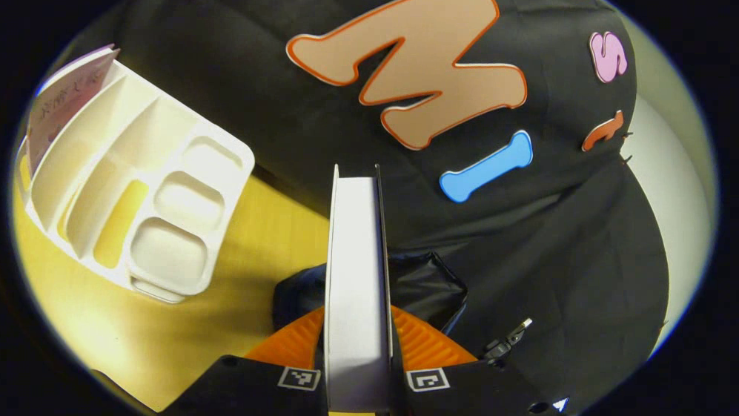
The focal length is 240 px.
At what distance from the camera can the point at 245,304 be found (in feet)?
1.202

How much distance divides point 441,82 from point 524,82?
0.624 ft

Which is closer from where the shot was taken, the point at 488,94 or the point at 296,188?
the point at 488,94

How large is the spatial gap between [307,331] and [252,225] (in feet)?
1.446

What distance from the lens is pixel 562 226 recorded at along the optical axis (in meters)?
0.797

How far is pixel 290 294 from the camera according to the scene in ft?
1.287

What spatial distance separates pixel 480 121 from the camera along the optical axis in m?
0.419

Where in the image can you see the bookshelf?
(133, 201)

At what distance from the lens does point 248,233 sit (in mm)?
460

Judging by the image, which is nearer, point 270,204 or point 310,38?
point 310,38

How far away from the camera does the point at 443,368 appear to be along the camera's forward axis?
63 mm

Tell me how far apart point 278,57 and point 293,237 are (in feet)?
1.487

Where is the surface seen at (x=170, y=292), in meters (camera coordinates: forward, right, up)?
(0.167, -0.207, -0.102)

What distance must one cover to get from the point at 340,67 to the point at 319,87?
5.3 centimetres

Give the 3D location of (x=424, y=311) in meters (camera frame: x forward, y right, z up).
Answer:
(0.399, 0.104, -0.220)

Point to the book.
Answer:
[355,291]

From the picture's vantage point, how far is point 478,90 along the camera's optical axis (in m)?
0.345

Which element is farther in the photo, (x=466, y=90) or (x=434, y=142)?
(x=434, y=142)

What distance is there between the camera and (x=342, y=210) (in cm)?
15.1
